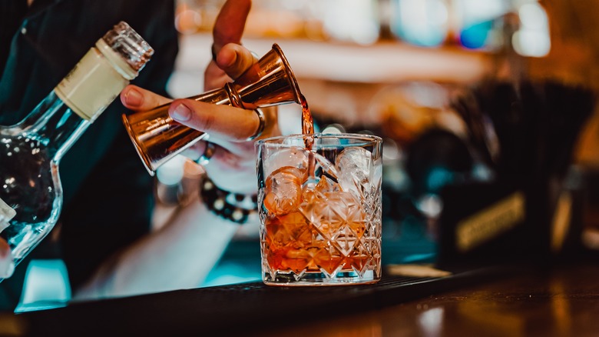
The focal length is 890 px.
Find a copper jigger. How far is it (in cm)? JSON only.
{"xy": [236, 93], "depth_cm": 56.7}
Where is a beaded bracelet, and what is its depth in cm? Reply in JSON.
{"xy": [227, 202], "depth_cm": 74.8}
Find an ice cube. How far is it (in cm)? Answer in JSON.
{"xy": [354, 170], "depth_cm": 54.4}
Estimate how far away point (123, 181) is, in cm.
86.1
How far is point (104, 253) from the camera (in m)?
0.86
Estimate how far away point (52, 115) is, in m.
0.57
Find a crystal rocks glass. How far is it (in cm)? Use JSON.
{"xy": [320, 209], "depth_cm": 53.2}
